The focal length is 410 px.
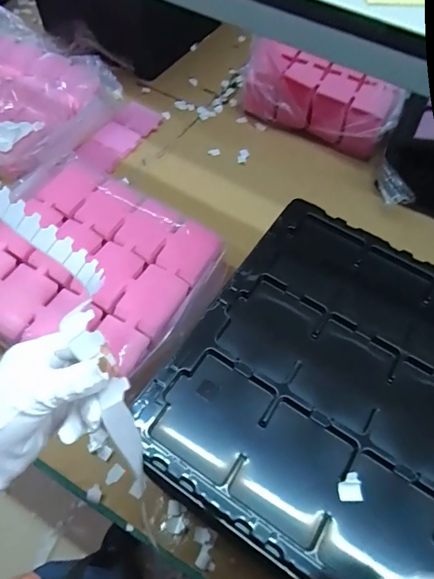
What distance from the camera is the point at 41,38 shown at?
3.577ft

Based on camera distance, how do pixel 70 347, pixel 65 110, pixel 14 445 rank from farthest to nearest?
pixel 65 110 > pixel 70 347 > pixel 14 445

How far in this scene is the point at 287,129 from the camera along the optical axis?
1.011 metres

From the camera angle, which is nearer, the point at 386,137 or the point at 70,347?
the point at 70,347

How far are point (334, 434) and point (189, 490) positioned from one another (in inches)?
5.38

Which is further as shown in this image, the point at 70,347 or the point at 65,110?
the point at 65,110

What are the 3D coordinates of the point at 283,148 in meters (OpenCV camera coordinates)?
(0.152, -0.323, 0.948)

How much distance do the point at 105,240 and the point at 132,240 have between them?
0.155 ft

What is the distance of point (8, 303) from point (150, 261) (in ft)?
0.700

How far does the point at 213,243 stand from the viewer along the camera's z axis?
672 mm

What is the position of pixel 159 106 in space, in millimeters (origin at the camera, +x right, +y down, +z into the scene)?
(-143, -452, 1023)

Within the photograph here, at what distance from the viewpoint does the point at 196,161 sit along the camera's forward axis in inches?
37.40

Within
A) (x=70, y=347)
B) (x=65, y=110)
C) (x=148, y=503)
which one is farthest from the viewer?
(x=65, y=110)

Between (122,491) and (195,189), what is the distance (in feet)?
1.977

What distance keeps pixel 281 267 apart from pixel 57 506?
1.107 meters

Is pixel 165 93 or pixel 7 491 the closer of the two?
pixel 165 93

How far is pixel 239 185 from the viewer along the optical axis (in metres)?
0.918

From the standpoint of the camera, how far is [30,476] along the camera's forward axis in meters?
1.207

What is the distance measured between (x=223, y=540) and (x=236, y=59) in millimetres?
1139

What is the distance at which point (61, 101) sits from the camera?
36.71 inches

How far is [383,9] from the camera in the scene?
0.357 meters

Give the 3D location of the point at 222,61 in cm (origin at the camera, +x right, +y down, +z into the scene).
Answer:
(1.5, -62.2, 112.9)

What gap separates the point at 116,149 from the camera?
3.118 feet
